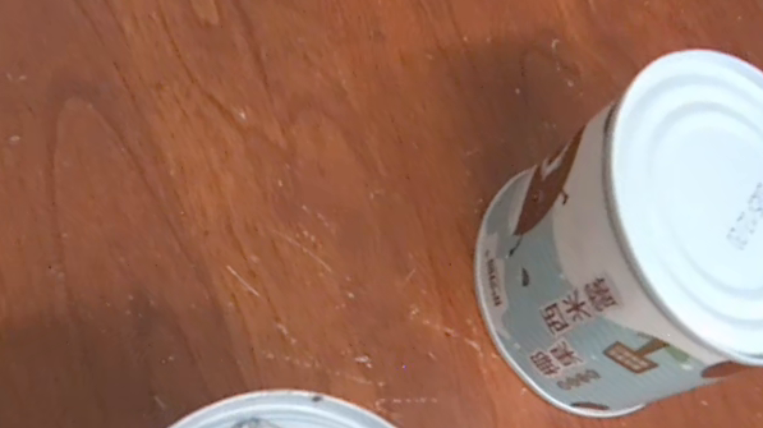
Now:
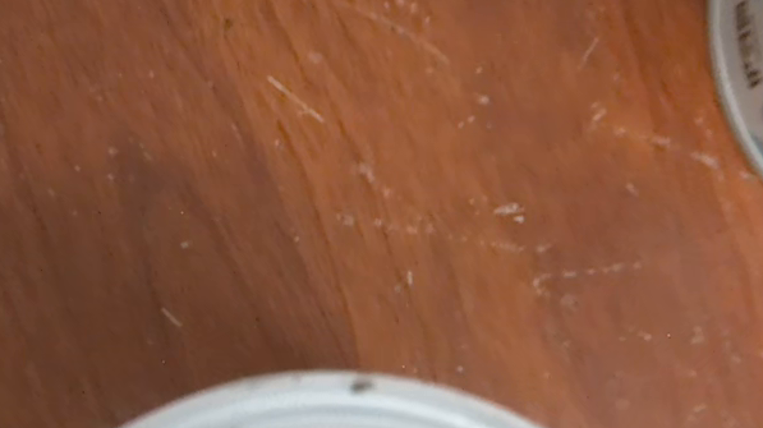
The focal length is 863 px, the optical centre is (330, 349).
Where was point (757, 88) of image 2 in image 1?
[499, 306]
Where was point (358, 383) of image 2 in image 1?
[315, 401]
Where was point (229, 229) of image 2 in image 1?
[197, 352]
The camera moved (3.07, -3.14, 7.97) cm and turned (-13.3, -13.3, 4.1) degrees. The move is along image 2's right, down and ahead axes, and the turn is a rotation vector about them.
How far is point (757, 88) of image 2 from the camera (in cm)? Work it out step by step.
Match in image 1: (499, 306)
Lens distortion: small, but non-square pixels can throw off triangulation
Estimated depth ≈ 13.4 cm
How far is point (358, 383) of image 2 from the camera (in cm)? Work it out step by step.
Match in image 1: (315, 401)
Lens distortion: small
Corrected for the turn = (315, 401) rotated by (13.3, 13.3, -4.1) degrees = (517, 191)
Disparity in y = 191 - 383 = -192 px
Pixels from centre = 191 - 349 = -158 px
Depth = (focal length * move down - pixels from centre * move ahead) / disparity = (863 * (-3.14) - (-158) * 7.97) / (-192) = (-2709.82 - (-1259.26)) / (-192) = -1450.56 / (-192) = 7.6 cm
